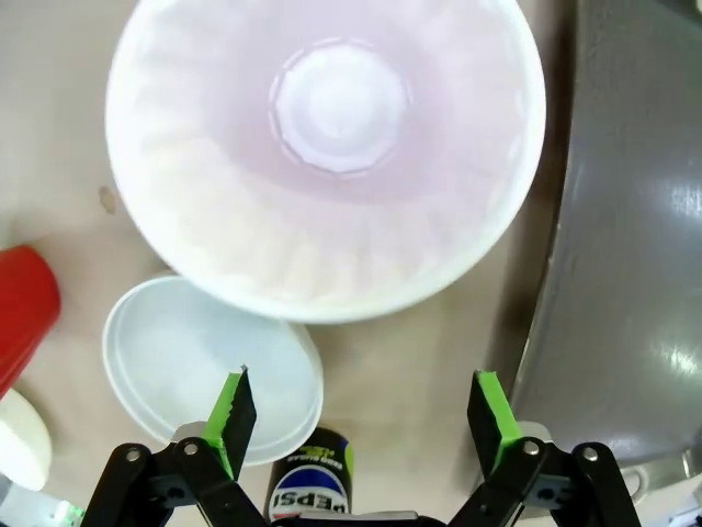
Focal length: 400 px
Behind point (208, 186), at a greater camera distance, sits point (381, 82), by 6.1 cm.
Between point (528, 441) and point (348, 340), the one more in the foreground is point (528, 441).
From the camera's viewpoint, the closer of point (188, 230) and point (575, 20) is point (188, 230).
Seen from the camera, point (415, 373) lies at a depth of 22.6 cm.
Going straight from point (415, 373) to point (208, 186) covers 16.6 cm.
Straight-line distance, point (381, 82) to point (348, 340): 13.6 cm.
